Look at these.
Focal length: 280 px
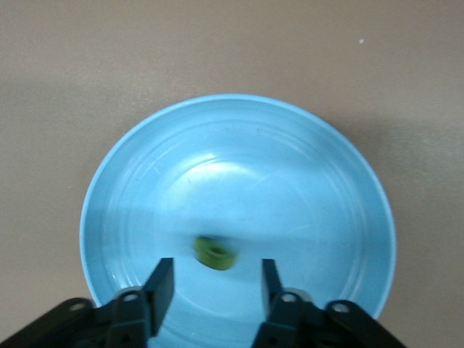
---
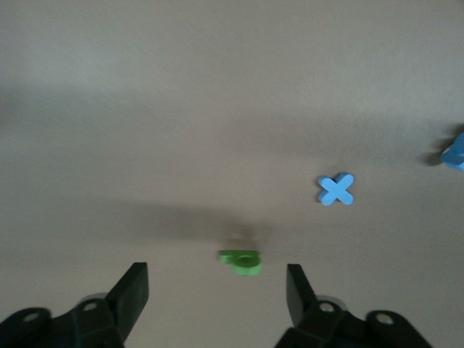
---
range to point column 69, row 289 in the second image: 24.6 cm.
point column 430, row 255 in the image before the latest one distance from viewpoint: 19.6 cm.
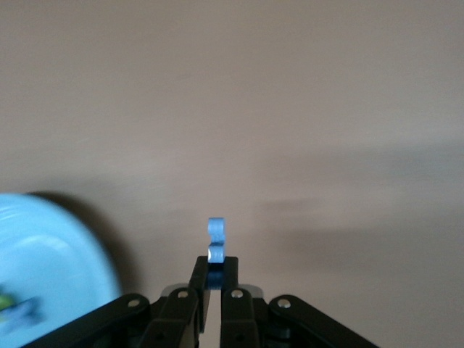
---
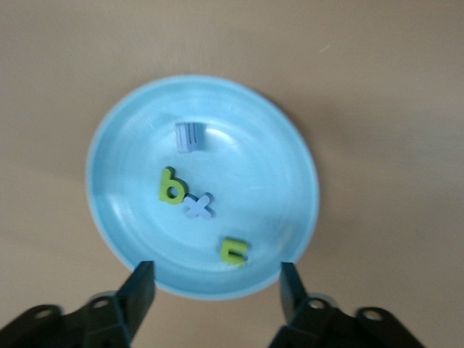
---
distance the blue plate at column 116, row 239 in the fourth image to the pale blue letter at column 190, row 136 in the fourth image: 12.2 cm.
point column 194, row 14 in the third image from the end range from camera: 19.2 cm.
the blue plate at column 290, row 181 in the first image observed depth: 18.9 cm.
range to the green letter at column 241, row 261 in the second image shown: 22.4 cm.
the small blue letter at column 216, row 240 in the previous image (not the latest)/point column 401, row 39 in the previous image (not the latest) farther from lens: Point column 401, row 39 in the previous image (not the latest).
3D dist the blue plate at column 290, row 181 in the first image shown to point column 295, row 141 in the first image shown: 2.8 cm.
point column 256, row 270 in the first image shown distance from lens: 20.2 cm.
